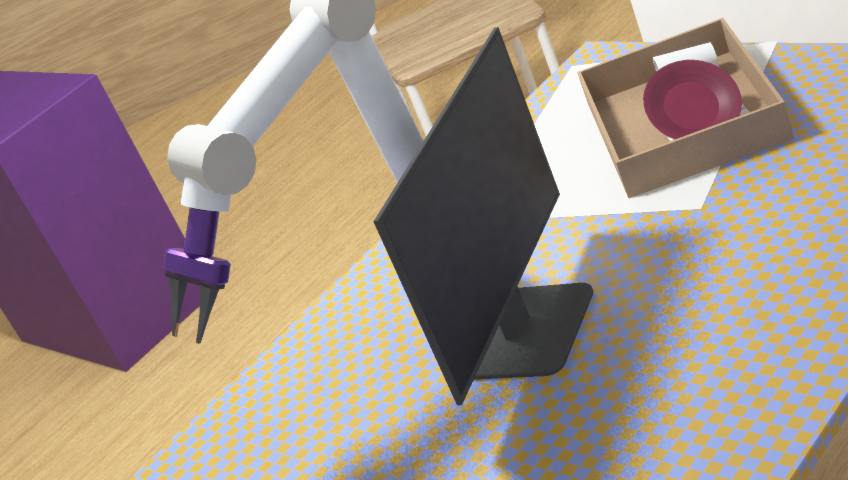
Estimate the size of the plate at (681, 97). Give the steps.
Physical span ≈ 17.1 cm
Edges: (645, 111), (732, 79)
Span in the image = √((732 − 645)² + (111 − 79)²) = 93 px
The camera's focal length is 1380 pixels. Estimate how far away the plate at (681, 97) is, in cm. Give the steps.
Distance from the camera = focal length × physical span ÷ span in the image = 1380 × 17.1 ÷ 93 = 253.7 cm
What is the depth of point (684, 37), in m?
2.693
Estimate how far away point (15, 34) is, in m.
5.116
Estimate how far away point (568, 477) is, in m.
1.880
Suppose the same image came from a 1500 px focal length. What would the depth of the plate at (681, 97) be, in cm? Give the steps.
Distance from the camera = focal length × physical span ÷ span in the image = 1500 × 17.1 ÷ 93 = 275.8 cm
